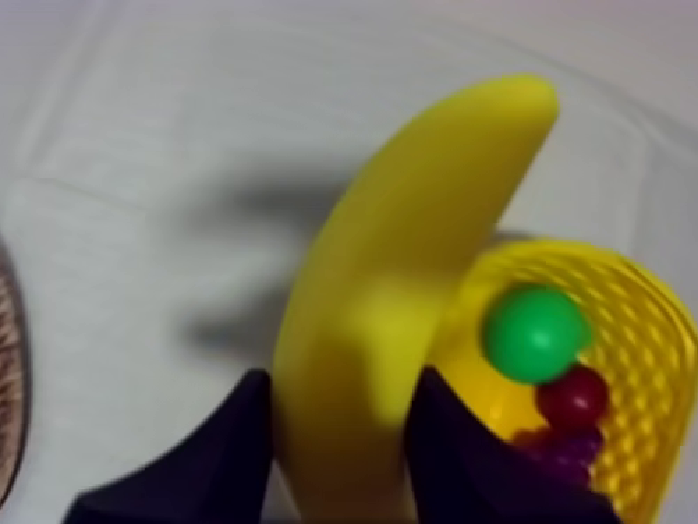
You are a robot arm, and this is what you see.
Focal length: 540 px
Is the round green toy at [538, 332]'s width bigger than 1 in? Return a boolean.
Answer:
true
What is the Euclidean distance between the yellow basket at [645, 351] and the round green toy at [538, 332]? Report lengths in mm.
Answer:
82
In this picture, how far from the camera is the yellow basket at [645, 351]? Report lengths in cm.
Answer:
31.2
